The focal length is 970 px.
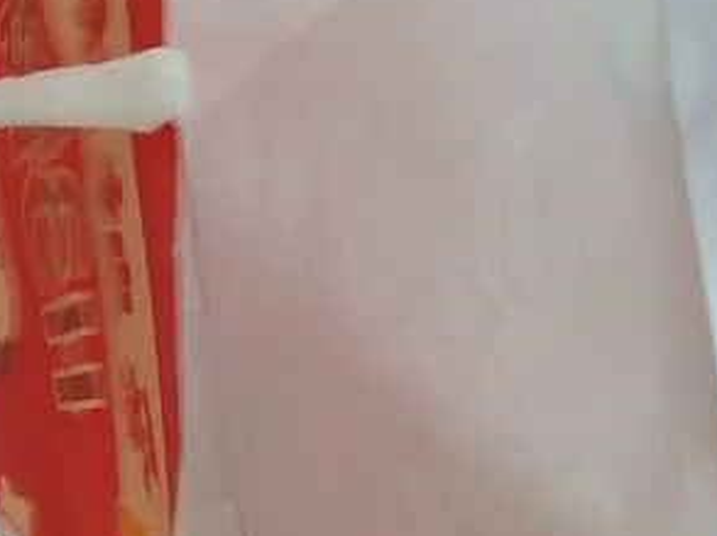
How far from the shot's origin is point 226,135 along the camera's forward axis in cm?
35.2

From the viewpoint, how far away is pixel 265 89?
354 mm

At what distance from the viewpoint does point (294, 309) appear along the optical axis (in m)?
0.347

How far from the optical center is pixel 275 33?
0.351 m

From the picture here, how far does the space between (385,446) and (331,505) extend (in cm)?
2.8

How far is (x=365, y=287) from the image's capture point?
13.73 inches

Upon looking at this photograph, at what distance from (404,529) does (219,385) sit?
81 mm

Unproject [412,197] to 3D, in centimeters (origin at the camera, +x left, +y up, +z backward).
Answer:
(-1.8, 2.5, -35.2)

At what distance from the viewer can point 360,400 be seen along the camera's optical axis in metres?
0.342

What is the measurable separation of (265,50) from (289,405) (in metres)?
0.129

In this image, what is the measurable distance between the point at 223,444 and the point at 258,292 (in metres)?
0.056

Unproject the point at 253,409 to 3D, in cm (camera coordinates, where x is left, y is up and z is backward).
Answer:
(3.8, -5.0, -34.0)

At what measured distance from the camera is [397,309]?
0.348 metres

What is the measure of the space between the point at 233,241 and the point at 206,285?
0.019 m

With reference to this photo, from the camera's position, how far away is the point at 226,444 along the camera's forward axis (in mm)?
337

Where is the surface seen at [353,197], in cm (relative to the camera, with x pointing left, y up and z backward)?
(0.3, 2.5, -35.2)

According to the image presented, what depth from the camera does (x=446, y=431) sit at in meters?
0.342
